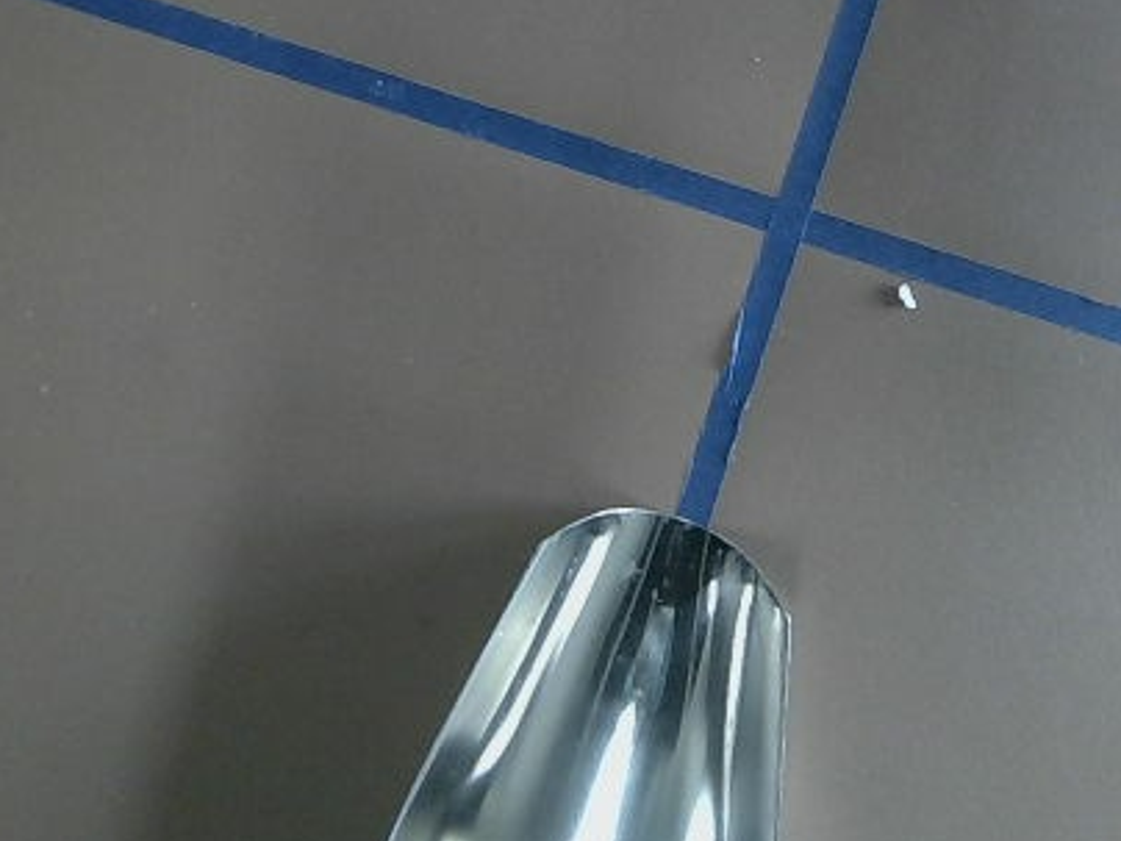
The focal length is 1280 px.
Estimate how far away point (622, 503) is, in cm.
35.6
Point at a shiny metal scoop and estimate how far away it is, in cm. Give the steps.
Location: (597, 792)
Endpoints: (446, 724), (781, 745)
Span in the image = √((781 − 446)² + (745 − 724)²) = 336 px
Actual span ≈ 8.8 cm
Depth = focal length × actual span / span in the image = 1280 × 8.8 / 336 = 33.5 cm
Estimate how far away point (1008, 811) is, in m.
0.35
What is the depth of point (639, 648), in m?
0.34
